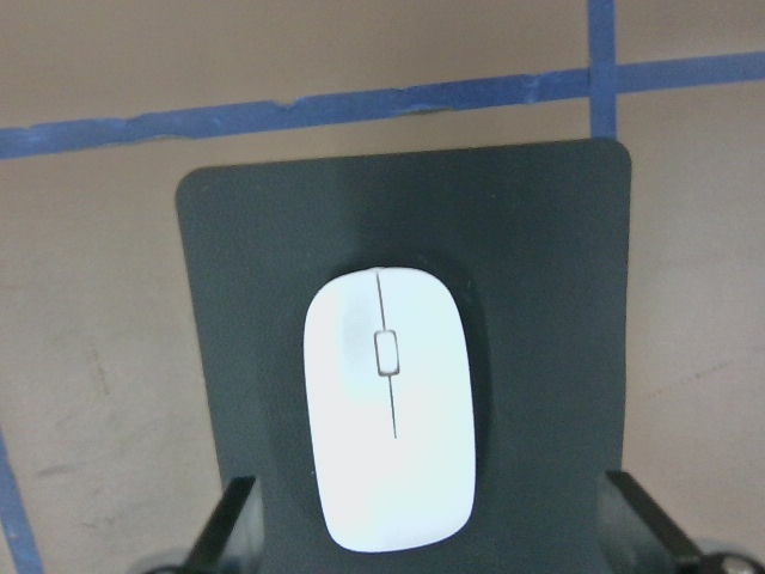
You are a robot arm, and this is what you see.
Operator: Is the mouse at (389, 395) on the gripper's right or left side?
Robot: Left.
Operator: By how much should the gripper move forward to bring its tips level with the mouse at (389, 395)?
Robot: 3 centimetres.
